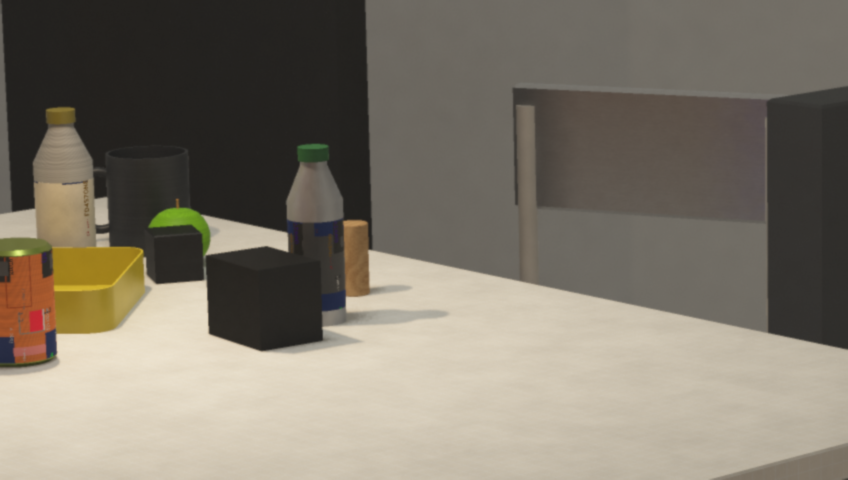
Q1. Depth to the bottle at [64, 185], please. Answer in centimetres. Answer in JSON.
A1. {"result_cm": 330}

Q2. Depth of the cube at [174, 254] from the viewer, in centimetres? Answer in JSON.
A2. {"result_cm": 331}

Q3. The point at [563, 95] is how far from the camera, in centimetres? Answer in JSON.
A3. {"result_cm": 454}

